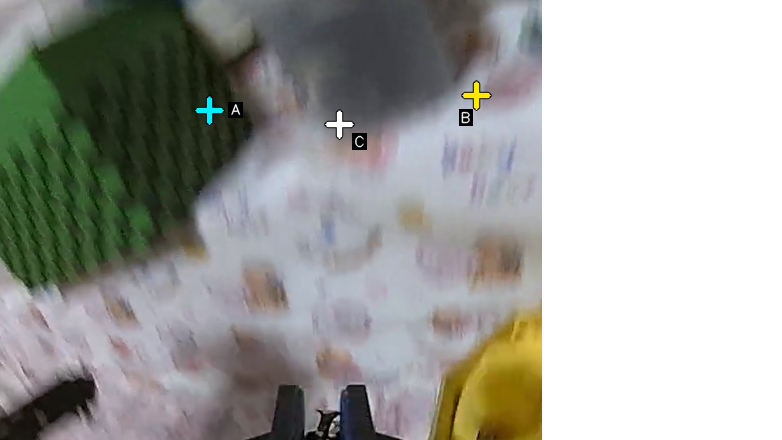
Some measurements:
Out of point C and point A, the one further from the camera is point A.
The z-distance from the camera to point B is 197 millimeters.
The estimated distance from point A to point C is 112 millimeters.
